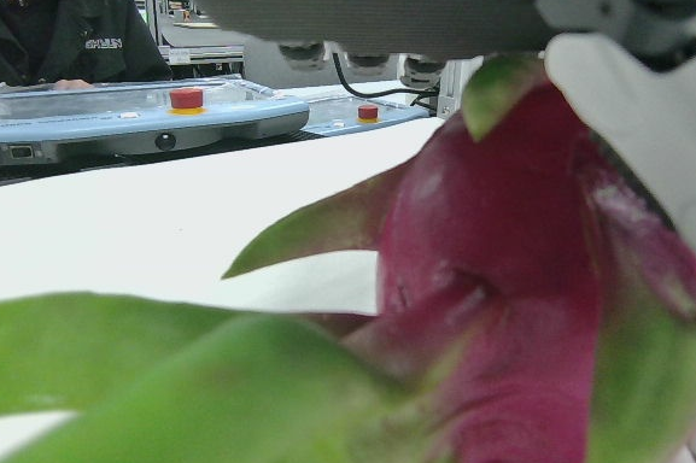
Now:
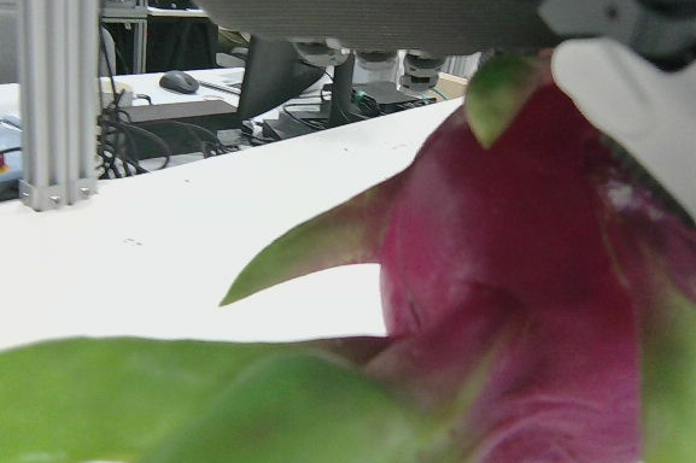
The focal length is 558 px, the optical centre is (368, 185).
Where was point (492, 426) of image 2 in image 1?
moved
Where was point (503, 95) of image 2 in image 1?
moved
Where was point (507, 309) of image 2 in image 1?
moved
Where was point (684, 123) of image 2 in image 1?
moved
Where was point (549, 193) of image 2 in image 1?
moved
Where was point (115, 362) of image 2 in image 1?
moved
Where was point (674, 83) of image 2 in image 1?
moved
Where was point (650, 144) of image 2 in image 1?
moved
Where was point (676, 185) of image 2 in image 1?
moved
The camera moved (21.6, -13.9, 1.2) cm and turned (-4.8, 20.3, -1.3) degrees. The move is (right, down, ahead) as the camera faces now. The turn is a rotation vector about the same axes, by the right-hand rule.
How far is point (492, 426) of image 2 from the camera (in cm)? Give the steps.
Match in image 1: it moved, so can't triangulate
Depth: about 8.8 cm
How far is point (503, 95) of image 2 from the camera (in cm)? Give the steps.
Match in image 1: it moved, so can't triangulate
Depth: about 10.1 cm
